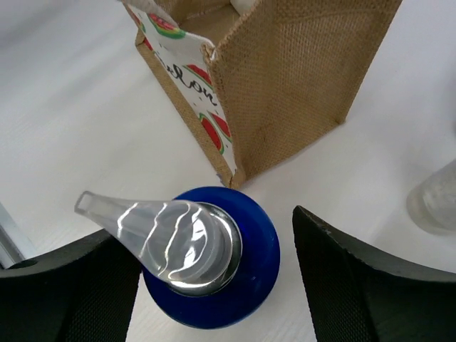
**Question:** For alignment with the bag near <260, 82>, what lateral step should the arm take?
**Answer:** 2.3 cm right.

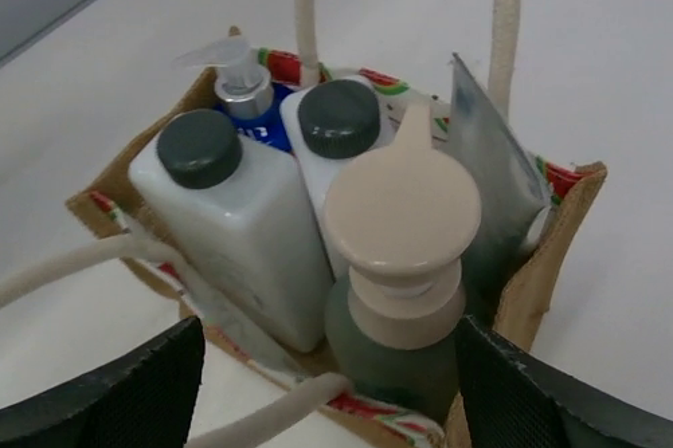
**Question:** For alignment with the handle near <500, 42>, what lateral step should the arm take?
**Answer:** 6.4 cm right.

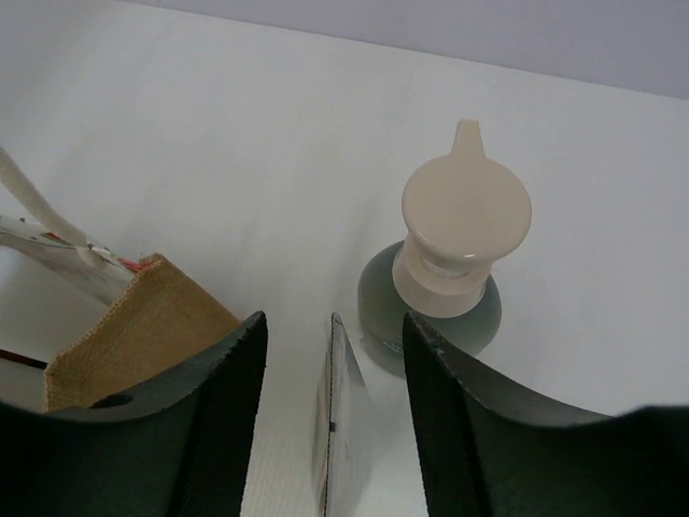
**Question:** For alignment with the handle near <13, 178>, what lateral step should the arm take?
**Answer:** 13.4 cm left.

